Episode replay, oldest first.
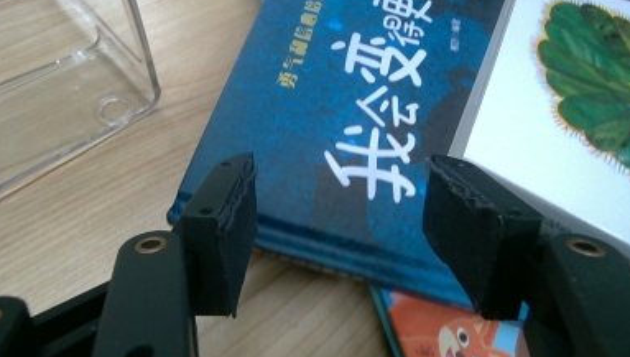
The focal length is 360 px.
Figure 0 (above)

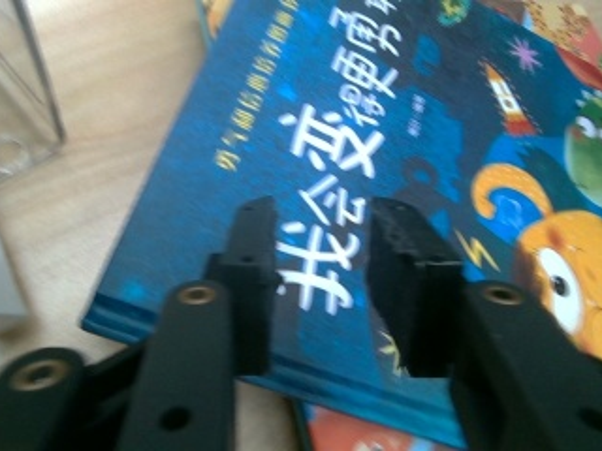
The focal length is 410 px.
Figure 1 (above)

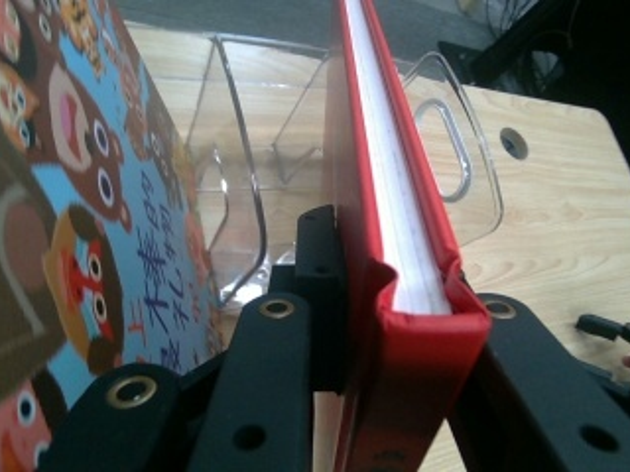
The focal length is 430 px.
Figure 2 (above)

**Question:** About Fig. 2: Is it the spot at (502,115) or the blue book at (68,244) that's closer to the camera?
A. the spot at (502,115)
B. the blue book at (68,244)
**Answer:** B. the blue book at (68,244)

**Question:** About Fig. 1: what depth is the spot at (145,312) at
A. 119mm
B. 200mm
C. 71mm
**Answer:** A. 119mm

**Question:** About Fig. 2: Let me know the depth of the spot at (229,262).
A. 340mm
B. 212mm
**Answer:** A. 340mm

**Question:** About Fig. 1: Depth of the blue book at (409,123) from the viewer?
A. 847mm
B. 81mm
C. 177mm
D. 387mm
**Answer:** C. 177mm

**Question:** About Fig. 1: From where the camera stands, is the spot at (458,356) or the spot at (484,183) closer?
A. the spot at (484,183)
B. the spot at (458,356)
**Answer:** B. the spot at (458,356)

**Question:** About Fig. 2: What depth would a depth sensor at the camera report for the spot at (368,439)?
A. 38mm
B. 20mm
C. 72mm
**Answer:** C. 72mm

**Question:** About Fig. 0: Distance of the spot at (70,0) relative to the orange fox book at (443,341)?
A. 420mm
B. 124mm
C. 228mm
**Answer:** C. 228mm

